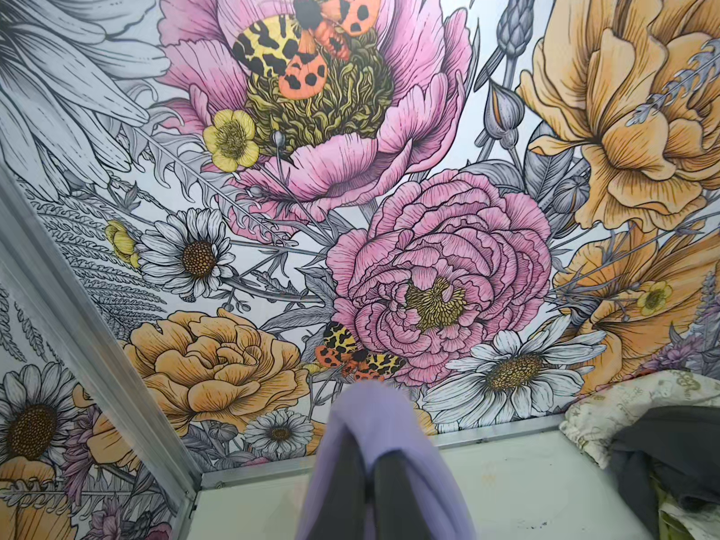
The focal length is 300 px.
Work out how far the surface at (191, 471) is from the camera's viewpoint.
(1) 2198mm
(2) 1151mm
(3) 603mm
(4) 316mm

3

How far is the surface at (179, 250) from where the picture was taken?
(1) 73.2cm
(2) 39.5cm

2

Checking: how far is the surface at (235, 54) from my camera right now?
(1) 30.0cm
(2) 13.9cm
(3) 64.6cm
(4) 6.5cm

1

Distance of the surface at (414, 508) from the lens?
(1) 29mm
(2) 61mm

2

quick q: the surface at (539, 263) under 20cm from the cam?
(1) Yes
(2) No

2

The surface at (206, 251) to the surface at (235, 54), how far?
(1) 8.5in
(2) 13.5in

1

